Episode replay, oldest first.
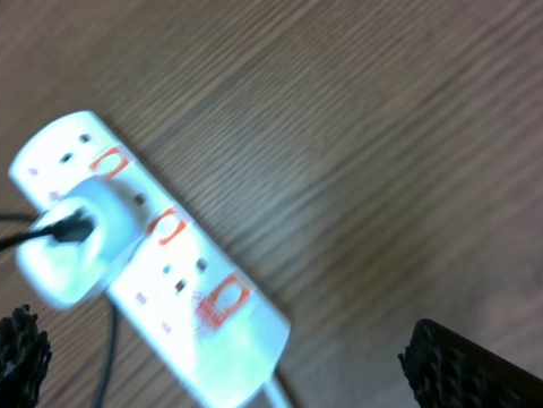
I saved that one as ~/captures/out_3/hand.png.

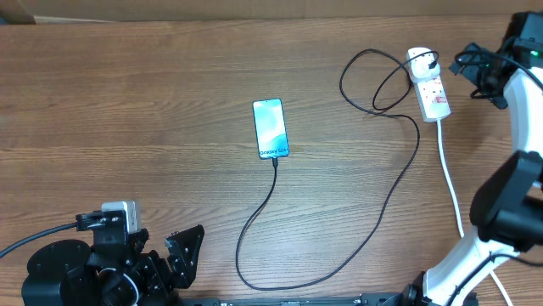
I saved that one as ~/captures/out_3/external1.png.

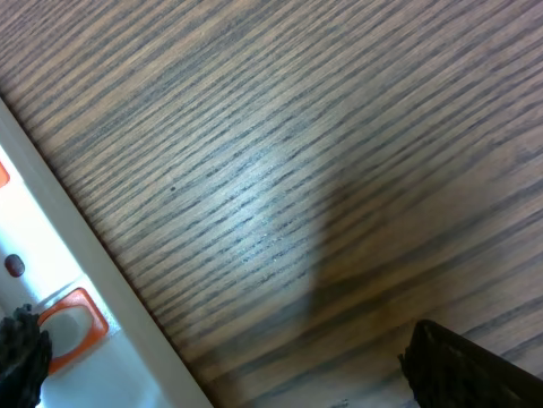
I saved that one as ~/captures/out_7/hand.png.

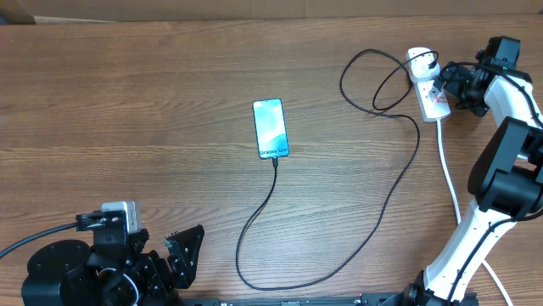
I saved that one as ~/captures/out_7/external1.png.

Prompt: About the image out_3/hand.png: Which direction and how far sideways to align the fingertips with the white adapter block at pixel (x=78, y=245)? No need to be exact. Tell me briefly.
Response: Estimate: 0.08 meters to the left.

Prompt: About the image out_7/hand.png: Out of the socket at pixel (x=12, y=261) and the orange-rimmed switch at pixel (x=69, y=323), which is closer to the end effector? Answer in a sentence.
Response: It's the orange-rimmed switch.

